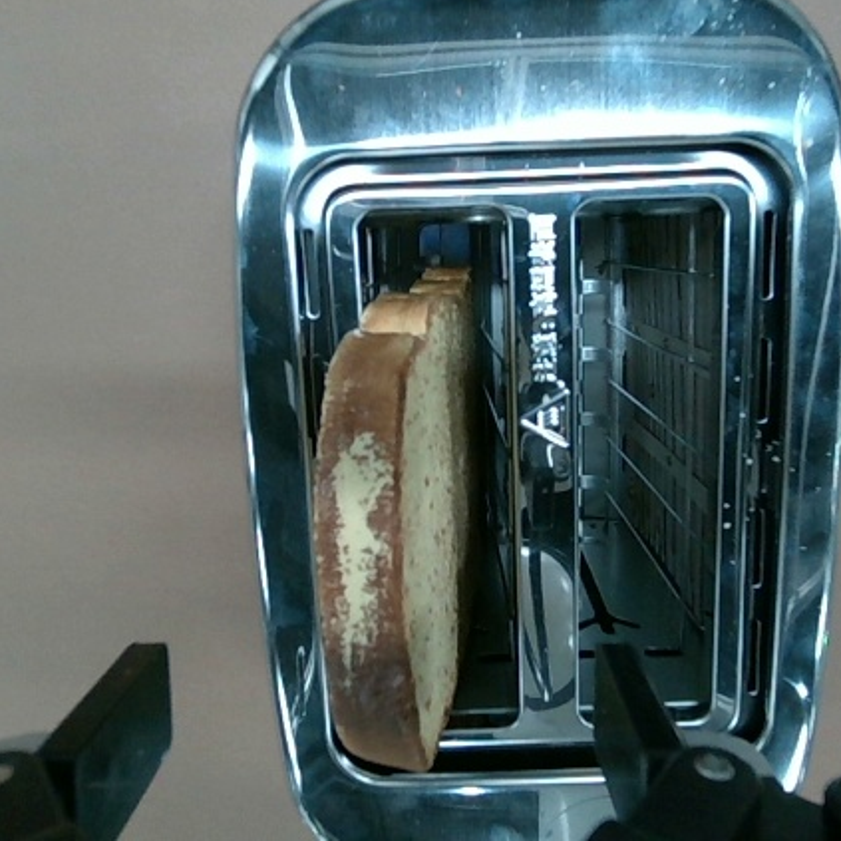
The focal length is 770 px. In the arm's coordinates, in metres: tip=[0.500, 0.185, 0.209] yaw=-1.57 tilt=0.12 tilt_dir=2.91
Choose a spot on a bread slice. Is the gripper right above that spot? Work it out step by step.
Bread slice: at (396, 478)
Where the gripper would land: (383, 663)
Gap right in the picture ≈ 0.005 m
Gap up in the picture ≈ 0.044 m
Picture right, in the arm's axes = (cos(yaw), sin(yaw)) = (cos(-1.57), sin(-1.57)) = (0.001, -1.000)
Picture up, in the arm's axes = (-sin(yaw), cos(yaw)) = (1.000, 0.001)
Move = gap right × picture right + gap up × picture up = 0.005 × (0.001, -1.000) + 0.044 × (1.000, 0.001) = (0.044, -0.005) m
Goal = tip + move = (0.500, 0.185) + (0.044, -0.005) = (0.544, 0.180) m
Length of the move = √(0.044² + (-0.005)²) = 0.044 m
Lined up (within 0.02 m)? 0.044 ≥ 0.02, so no
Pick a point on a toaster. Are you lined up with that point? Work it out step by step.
Toaster: at (609, 136)
Where the gripper would land: (383, 663)
Gap right in the picture ≈ 0.053 m
Gap up in the picture ≈ 0.110 m
Picture right, in the arm's axes = (cos(yaw), sin(yaw)) = (cos(-1.57), sin(-1.57)) = (0.001, -1.000)
Picture up, in the arm's axes = (-sin(yaw), cos(yaw)) = (1.000, 0.001)
Move = gap right × picture right + gap up × picture up = 0.053 × (0.001, -1.000) + 0.110 × (1.000, 0.001) = (0.110, -0.053) m
Goal = tip + move = (0.500, 0.185) + (0.110, -0.053) = (0.610, 0.132) m
Length of the move = √(0.110² + (-0.053)²) = 0.122 m
Lined up (within 0.02 m)? 0.122 ≥ 0.02, so no
